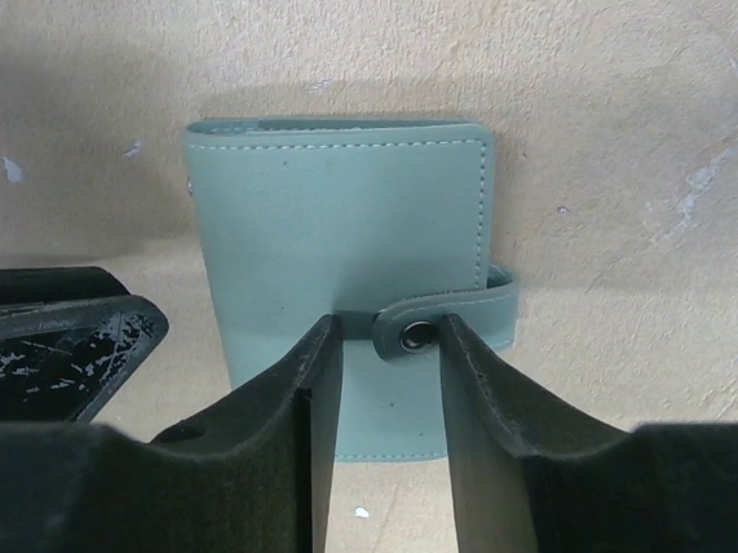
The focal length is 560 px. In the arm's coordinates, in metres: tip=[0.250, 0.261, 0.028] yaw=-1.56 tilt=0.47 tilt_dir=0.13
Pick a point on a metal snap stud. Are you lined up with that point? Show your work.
Metal snap stud: pixel (420, 331)
Going straight down, the gripper lands at: (389, 326)
Gap right in the image: about 0.008 m
Gap up in the image: about -0.002 m
Image right, in the arm's axes = (cos(yaw), sin(yaw)) = (cos(-1.56), sin(-1.56)) = (0.011, -1.000)
Image up, in the arm's axes = (-sin(yaw), cos(yaw)) = (1.000, 0.011)
Move = gap right * image right + gap up * image up = 0.008 * (0.011, -1.000) + (-0.002) * (1.000, 0.011) = (-0.002, -0.008) m
New position = tip + move = (0.250, 0.261) + (-0.002, -0.008) = (0.248, 0.253) m
Length of the move = sqrt((-0.002)^2 + (-0.008)^2) = 0.008 m
Lined up (within 0.02 m)? 0.008 < 0.02, so yes
